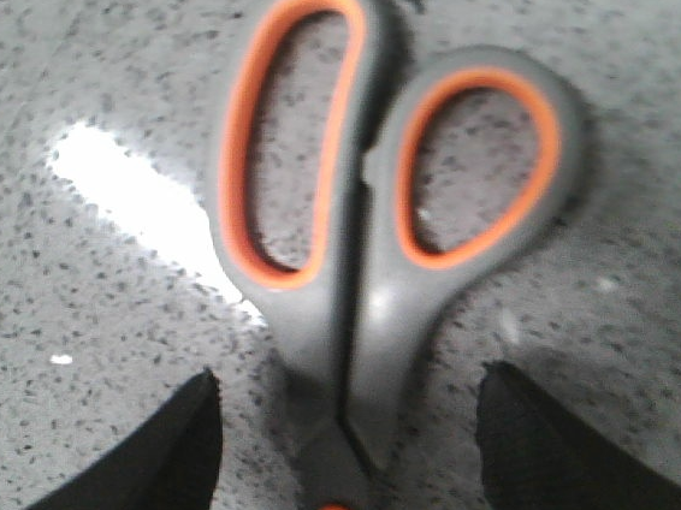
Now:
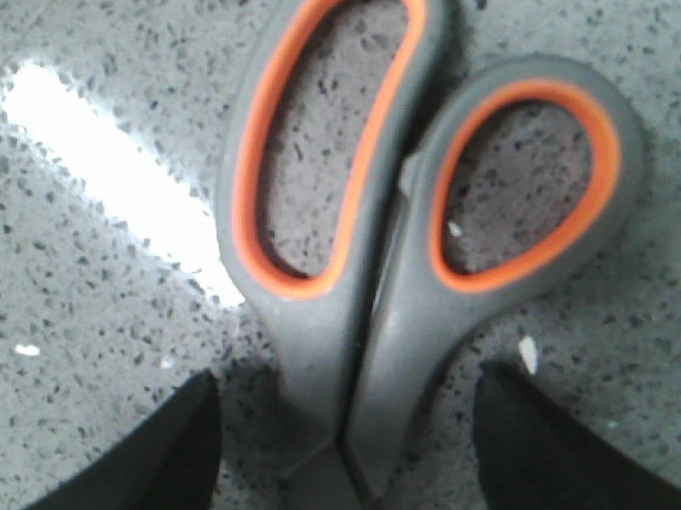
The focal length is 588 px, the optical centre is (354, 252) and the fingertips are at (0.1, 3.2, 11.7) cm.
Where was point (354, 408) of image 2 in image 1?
[350, 387]
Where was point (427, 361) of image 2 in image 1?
[410, 336]
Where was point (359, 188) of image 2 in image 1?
[327, 183]
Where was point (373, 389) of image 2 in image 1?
[364, 366]
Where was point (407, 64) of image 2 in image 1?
[355, 69]
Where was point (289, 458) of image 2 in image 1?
[297, 439]
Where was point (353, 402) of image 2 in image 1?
[347, 380]
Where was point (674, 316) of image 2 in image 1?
[642, 276]
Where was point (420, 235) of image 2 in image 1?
[388, 221]
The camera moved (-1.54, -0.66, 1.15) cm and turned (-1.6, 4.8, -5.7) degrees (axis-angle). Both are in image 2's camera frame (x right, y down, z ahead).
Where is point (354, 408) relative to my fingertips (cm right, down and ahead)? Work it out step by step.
Same point in image 1: (350, 387)
Lens distortion: small
Corrected for the turn = (350, 387) rotated by (1.6, -4.8, 5.7) degrees = (288, 367)
Parallax in x = 288 − 354 = -66 px
Pixels from centre = 288 − 354 = -66 px
Depth = (focal length × move right − pixels from centre × move ahead) / parallax = (588 × (-1.54) − (-66) × 1.15) / (-66) = (-905.52 − (-75.9)) / (-66) = -829.62 / (-66) = 12.6 cm
Right of the camera = (x − centre x) × depth / focal length = (354 − 354) × 12.6 / 588 = 0.0 cm
Down from the camera = (y − centre y) × depth / focal length = (408 − 252) × 12.6 / 588 = 3.3 cm
Offset = (right, down, depth) − fingertips = (0.0, 3.3, 12.6) − (0.1, 3.2, 11.7) = (-0.1, 0.1, 0.9) cm
Is that point where the fingertips would close? maybe
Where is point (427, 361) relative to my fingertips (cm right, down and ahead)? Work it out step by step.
Same point in image 1: (410, 336)
Lens distortion: small
Corrected for the turn = (410, 336) rotated by (1.6, -4.8, 5.7) degrees = (353, 322)
Parallax in x = 353 − 427 = -74 px
Pixels from centre = 353 − 354 = -1 px
Depth = (focal length × move right − pixels from centre × move ahead) / parallax = (588 × (-1.54) − (-1) × 1.15) / (-74) = (-905.52 − (-1.15)) / (-74) = -904.37 / (-74) = 12.2 cm
Right of the camera = (x − centre x) × depth / focal length = (427 − 354) × 12.2 / 588 = 1.5 cm
Down from the camera = (y − centre y) × depth / focal length = (361 − 252) × 12.2 / 588 = 2.3 cm
Offset = (right, down, depth) − fingertips = (1.5, 2.3, 12.2) − (0.1, 3.2, 11.7) = (1.4, -0.9, 0.5) cm
Is that point where the fingertips would close? maybe
